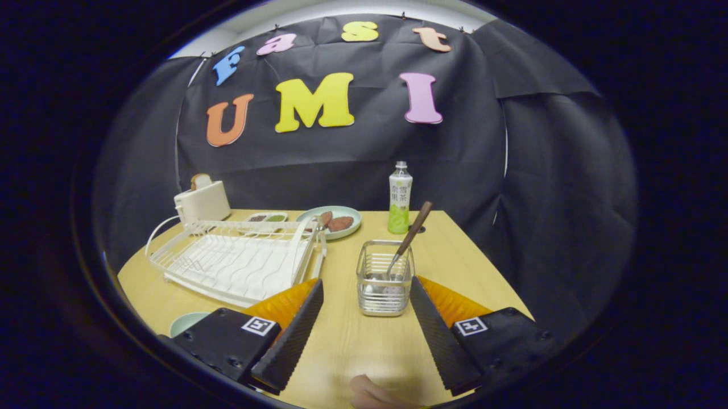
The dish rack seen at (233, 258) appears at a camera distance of 0.329 metres.
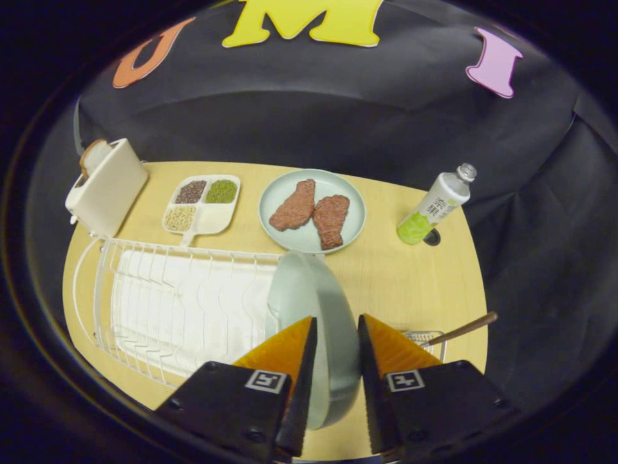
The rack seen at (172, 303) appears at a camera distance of 0.288 metres.
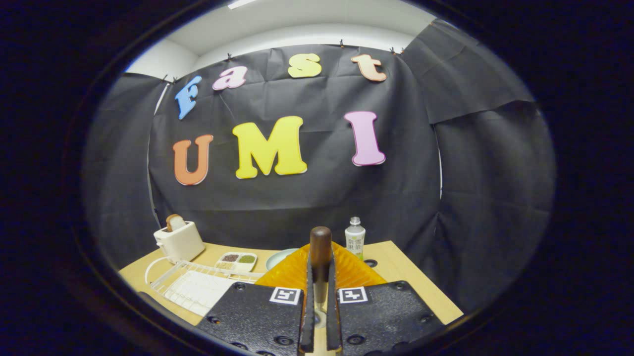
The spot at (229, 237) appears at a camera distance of 0.695 metres.
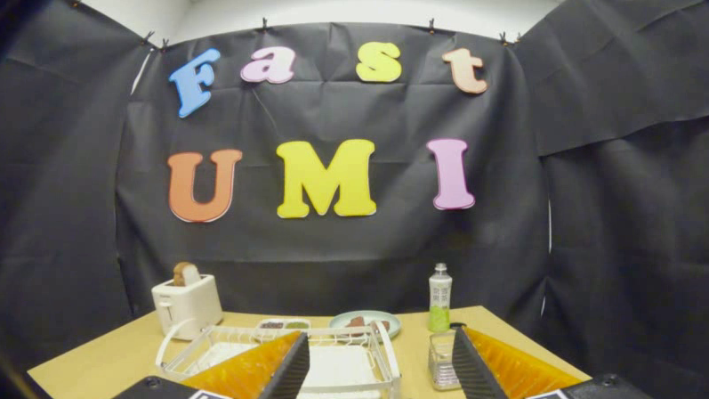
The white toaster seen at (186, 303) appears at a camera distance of 0.593 metres.
